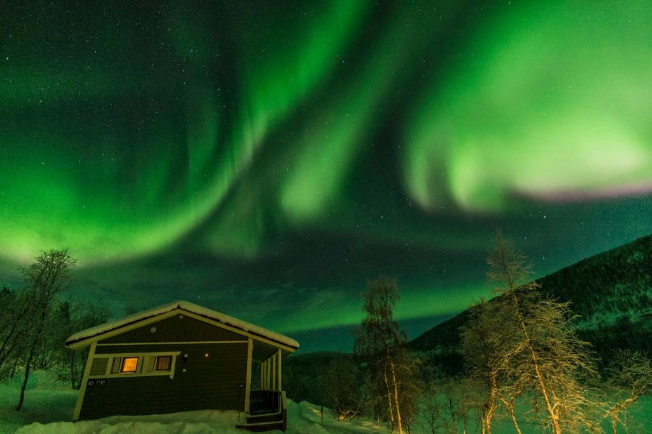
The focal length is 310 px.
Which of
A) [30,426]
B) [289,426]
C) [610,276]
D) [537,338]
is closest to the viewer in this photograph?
[30,426]

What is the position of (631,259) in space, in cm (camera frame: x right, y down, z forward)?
(7499, 1056, 7588)

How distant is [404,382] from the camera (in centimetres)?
2389

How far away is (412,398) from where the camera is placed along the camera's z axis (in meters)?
24.0

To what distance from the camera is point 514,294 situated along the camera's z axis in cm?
1375

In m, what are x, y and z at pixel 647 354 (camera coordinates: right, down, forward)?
(55.16, 23.51, 52.94)

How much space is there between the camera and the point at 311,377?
70500 millimetres

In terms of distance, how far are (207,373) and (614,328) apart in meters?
81.4

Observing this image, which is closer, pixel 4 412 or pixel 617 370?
pixel 4 412

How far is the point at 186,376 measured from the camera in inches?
538

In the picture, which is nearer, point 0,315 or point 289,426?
point 289,426

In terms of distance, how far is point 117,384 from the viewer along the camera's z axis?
505 inches

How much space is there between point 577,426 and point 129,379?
58.7 ft

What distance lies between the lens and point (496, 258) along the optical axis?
14594mm

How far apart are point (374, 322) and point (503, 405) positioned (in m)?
9.88

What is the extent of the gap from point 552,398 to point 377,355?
43.4 ft

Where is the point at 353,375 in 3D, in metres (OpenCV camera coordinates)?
(4.13, 23.69, 46.06)

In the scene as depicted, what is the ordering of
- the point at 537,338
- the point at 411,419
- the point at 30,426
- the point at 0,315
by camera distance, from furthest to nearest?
the point at 411,419
the point at 0,315
the point at 537,338
the point at 30,426

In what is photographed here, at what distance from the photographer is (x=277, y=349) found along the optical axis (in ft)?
54.8

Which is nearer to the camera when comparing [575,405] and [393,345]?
[575,405]

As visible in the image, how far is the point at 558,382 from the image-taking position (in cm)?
1210

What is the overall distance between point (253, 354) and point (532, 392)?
679 inches

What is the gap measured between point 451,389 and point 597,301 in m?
58.3
